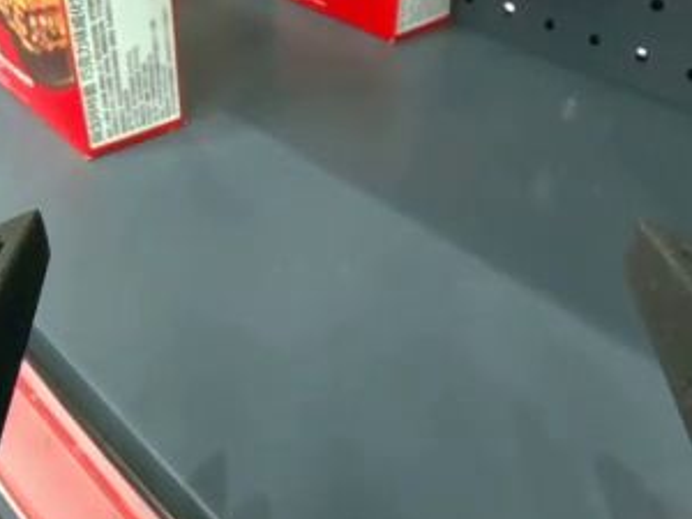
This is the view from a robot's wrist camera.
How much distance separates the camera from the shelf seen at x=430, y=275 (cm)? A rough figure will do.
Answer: 28cm
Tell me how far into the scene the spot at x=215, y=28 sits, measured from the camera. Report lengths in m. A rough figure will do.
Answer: 0.43m
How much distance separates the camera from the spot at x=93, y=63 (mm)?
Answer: 298mm
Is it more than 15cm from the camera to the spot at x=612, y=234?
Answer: yes
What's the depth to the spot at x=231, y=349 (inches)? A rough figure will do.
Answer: 10in
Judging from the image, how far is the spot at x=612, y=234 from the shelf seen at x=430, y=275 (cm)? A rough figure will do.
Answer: 8cm
